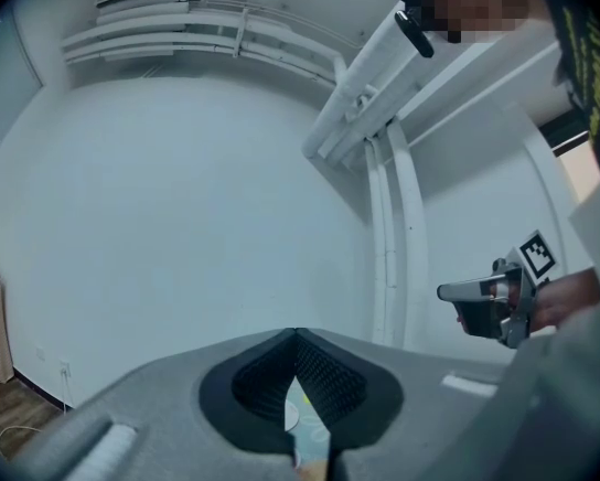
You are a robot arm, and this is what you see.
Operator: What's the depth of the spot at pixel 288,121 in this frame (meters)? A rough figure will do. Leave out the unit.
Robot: 1.17
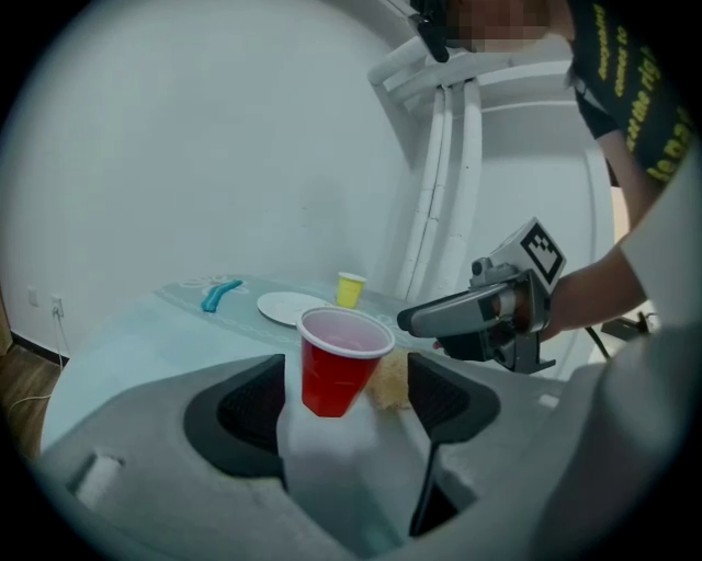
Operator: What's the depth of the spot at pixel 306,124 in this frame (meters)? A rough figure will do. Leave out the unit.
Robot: 0.60
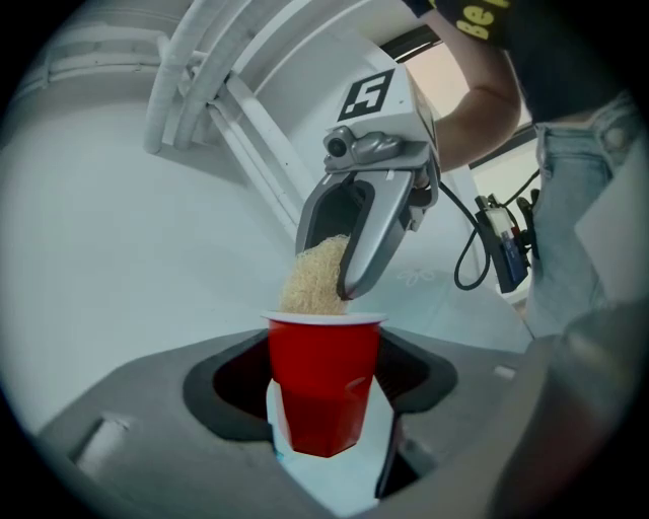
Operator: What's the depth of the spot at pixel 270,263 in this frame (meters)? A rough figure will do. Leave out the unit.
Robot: 0.94
